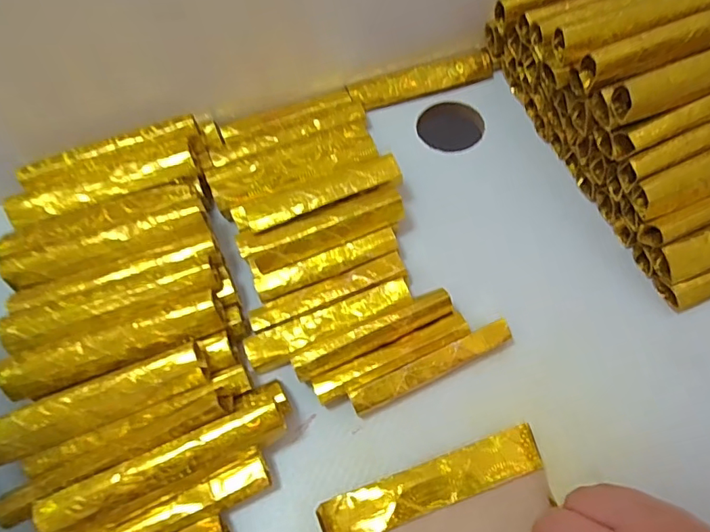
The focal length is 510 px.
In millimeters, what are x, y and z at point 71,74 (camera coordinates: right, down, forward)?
(-280, -193, 550)

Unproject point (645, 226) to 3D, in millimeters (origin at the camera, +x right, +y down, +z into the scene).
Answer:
(205, -28, 340)

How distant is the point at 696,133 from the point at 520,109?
0.500ft

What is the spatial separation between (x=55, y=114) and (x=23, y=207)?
195mm

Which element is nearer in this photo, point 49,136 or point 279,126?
point 279,126

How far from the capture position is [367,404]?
1.061 ft

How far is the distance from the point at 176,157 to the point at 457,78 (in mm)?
249

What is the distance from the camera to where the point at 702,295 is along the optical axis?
33.7 cm

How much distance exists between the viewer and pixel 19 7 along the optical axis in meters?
0.510

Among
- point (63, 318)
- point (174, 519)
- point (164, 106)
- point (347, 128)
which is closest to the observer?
point (174, 519)

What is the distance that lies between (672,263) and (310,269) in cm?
25.3

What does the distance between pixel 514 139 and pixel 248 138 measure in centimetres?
22.4

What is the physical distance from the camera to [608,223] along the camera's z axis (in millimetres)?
381

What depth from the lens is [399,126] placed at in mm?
451

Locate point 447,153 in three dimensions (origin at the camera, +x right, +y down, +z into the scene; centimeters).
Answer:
(8.1, -9.8, 43.7)

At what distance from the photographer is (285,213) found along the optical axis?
0.379 metres

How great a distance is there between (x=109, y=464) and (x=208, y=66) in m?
0.478

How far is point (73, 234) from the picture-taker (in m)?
0.382

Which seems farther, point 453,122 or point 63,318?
point 453,122

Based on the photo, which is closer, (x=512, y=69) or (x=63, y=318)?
(x=63, y=318)

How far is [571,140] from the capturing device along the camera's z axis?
39.3 centimetres

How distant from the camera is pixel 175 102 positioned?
2.019 feet

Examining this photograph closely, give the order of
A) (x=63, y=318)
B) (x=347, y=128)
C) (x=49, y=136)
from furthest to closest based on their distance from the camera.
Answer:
1. (x=49, y=136)
2. (x=347, y=128)
3. (x=63, y=318)
